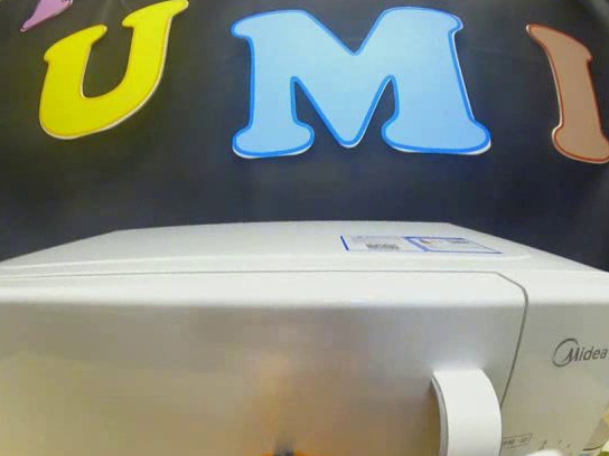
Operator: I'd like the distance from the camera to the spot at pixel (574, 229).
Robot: 441 millimetres
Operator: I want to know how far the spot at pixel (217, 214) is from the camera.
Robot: 508 millimetres
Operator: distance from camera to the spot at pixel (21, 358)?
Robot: 119 millimetres
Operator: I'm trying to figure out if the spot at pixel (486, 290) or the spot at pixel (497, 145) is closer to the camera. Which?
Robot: The spot at pixel (486, 290)
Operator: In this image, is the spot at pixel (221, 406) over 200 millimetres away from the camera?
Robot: No
